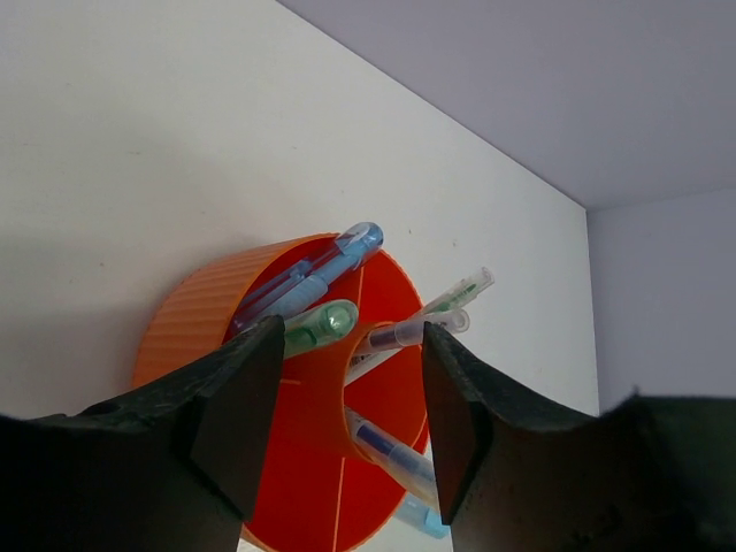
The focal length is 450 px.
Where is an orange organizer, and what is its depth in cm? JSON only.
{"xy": [326, 499], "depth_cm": 21.2}
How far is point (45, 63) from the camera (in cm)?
21.3
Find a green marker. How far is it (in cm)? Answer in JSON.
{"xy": [320, 327], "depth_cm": 15.5}
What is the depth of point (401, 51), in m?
0.40
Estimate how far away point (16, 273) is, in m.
0.20
